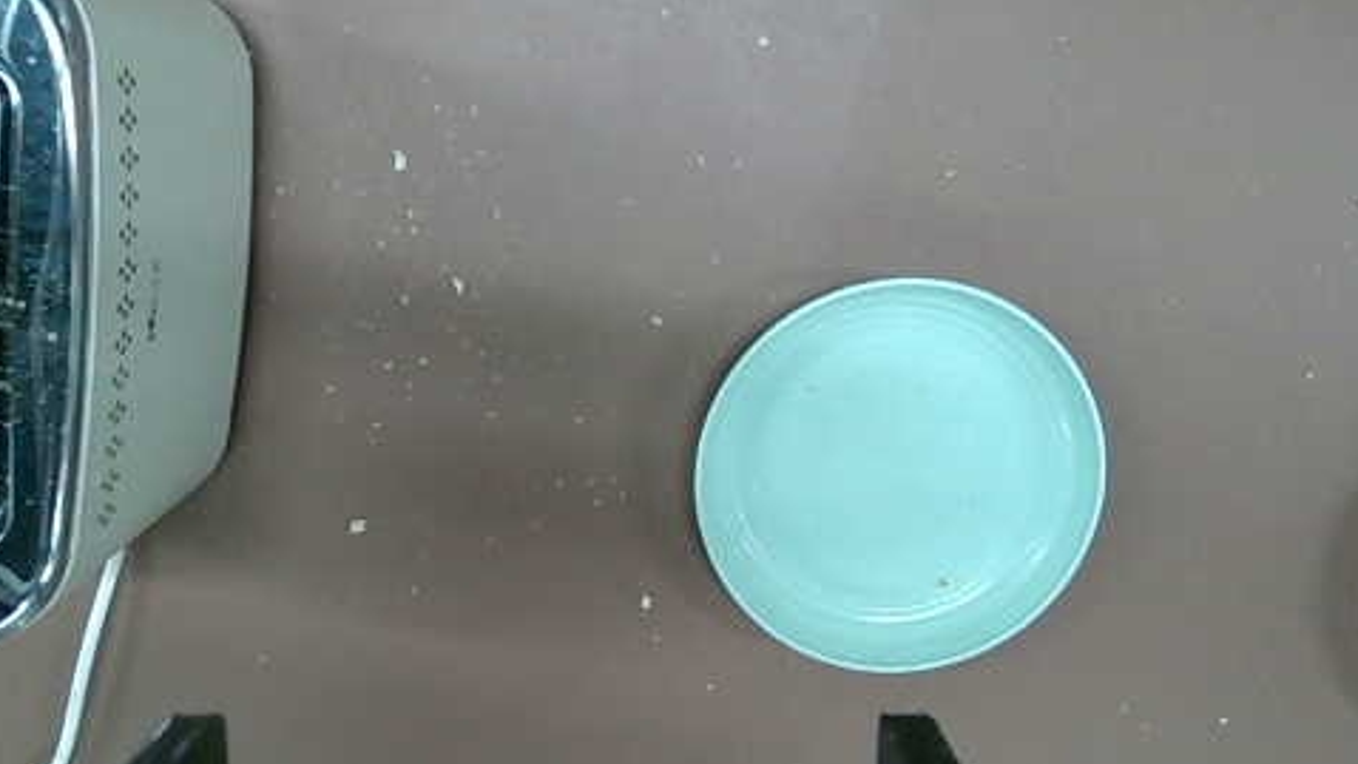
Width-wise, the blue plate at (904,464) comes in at 8 inches.
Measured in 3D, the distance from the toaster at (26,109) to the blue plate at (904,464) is 16 inches.
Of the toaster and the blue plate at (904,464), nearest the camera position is the toaster.
